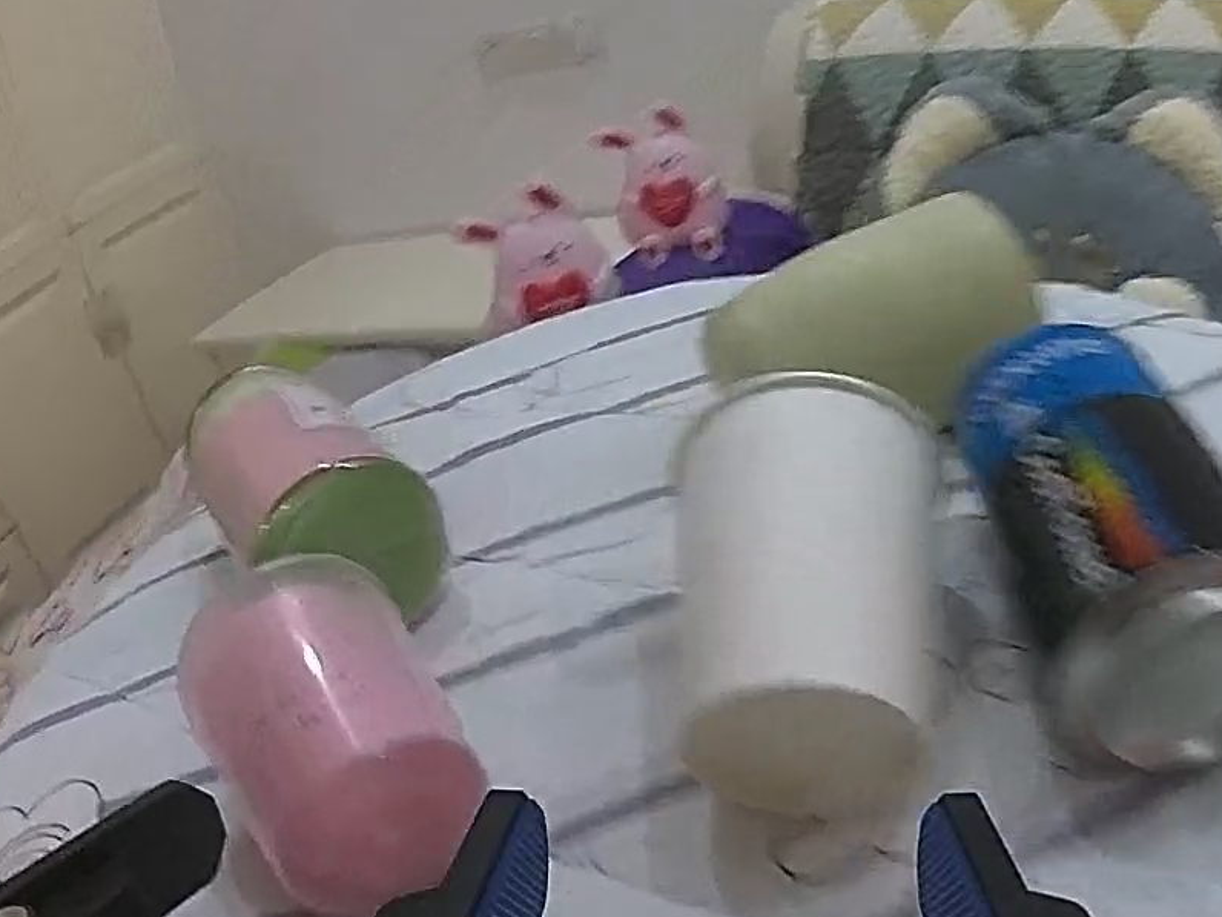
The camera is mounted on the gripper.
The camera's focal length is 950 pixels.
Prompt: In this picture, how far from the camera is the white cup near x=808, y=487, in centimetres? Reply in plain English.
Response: The white cup near x=808, y=487 lies at roughly 21.1 cm from the camera.

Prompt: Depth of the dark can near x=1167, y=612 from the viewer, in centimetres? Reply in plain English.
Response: The estimated depth of the dark can near x=1167, y=612 from the camera is 17.1 cm.

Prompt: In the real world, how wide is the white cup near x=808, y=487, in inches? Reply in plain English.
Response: The physical width of the white cup near x=808, y=487 comes out to 2.2 in.

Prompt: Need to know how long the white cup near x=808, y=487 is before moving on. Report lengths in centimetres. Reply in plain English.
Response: The span of the white cup near x=808, y=487 along its longest direction is 10.6 cm.

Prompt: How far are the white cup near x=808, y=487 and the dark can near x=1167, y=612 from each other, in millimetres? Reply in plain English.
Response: A string stretched from the white cup near x=808, y=487 to the dark can near x=1167, y=612 would measure 83 mm.

